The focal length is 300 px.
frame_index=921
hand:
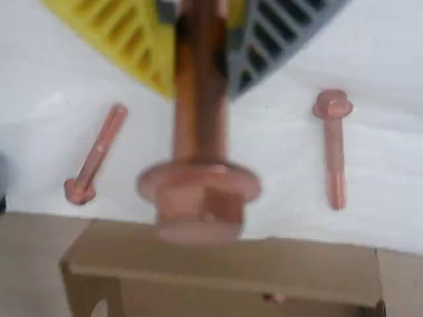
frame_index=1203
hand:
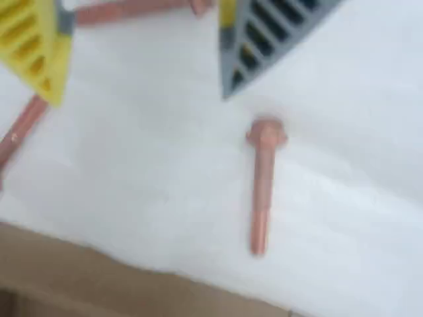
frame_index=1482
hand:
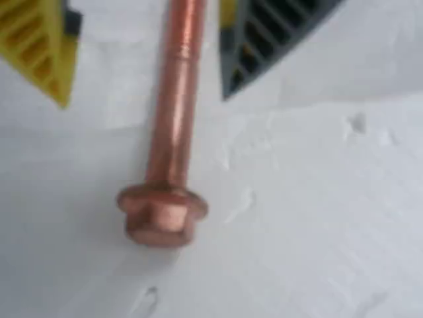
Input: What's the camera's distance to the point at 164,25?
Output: Approximately 14.2 cm.
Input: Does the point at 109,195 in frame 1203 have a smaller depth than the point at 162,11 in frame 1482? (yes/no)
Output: No.
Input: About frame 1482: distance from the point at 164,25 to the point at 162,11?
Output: Approximately 0.6 cm.
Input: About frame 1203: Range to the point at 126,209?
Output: Approximately 19.7 cm.
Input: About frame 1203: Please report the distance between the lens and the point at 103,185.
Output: Approximately 19.6 cm.
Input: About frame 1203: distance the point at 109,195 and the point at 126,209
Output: Approximately 1.4 cm.
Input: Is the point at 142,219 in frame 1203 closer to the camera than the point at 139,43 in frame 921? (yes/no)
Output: No.
